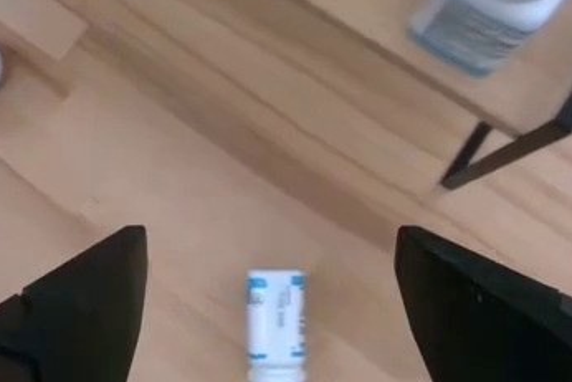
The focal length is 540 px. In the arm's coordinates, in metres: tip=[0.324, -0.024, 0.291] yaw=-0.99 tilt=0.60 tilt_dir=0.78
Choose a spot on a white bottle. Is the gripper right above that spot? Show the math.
White bottle: pixel (276, 334)
Going straight down, the gripper lands at: (292, 268)
Error right in the image: about -0.011 m
Error up in the image: about -0.042 m
Image right, in the arm's axes = (cos(yaw), sin(yaw)) = (cos(-0.99), sin(-0.99)) = (0.549, -0.836)
Image up, in the arm's axes = (-sin(yaw), cos(yaw)) = (0.836, 0.549)
Move = error right * image right + error up * image up = -0.011 * (0.549, -0.836) + (-0.042) * (0.836, 0.549) = (-0.041, -0.014) m
New position = tip + move = (0.324, -0.024) + (-0.041, -0.014) = (0.283, -0.038) m
Distance to move = sqrt((-0.041)^2 + (-0.014)^2) = 0.043 m
Lined up (within 0.02 m)? 0.043 >= 0.02, so no
